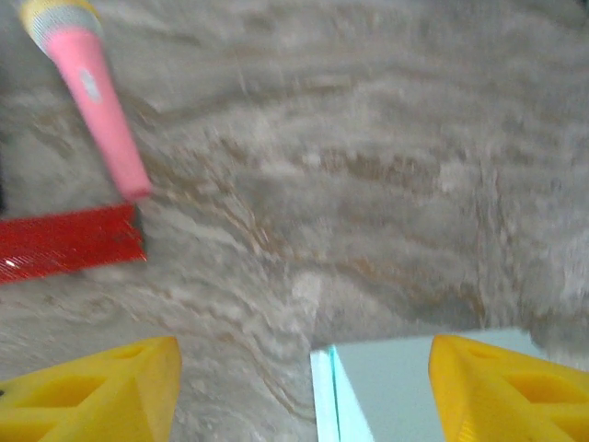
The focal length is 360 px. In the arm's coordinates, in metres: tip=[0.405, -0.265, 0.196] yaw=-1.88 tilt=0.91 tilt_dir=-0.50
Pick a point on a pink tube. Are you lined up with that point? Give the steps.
Pink tube: at (75, 48)
Spot straight below the gripper: (242, 377)
Gap right in the picture ≈ -0.142 m
Gap up in the picture ≈ 0.216 m
Picture right, in the arm's axes = (cos(yaw), sin(yaw)) = (cos(-1.88), sin(-1.88)) = (-0.304, -0.953)
Picture up, in the arm's axes = (-sin(yaw), cos(yaw)) = (0.953, -0.304)
Move = gap right × picture right + gap up × picture up = -0.142 × (-0.304, -0.953) + 0.216 × (0.953, -0.304) = (0.249, 0.070) m
Target = tip + move = (0.405, -0.265) + (0.249, 0.070) = (0.654, -0.195) m
Distance to move = √(0.249² + 0.070²) = 0.259 m
Lined up (within 0.02 m)? 0.259 ≥ 0.02, so no
